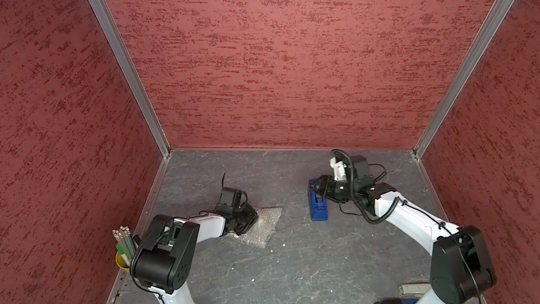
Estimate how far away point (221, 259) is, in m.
0.903
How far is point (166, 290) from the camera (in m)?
0.499
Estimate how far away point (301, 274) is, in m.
0.874
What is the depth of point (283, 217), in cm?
99.5
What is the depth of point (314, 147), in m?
1.269
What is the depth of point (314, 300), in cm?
82.3
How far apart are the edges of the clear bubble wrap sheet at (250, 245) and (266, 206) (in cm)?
15.4
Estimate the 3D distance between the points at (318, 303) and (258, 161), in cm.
63.4
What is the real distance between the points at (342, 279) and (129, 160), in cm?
87.1
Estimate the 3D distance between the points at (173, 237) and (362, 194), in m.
0.449
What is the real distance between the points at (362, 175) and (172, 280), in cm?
50.5
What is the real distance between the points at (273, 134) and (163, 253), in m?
0.784
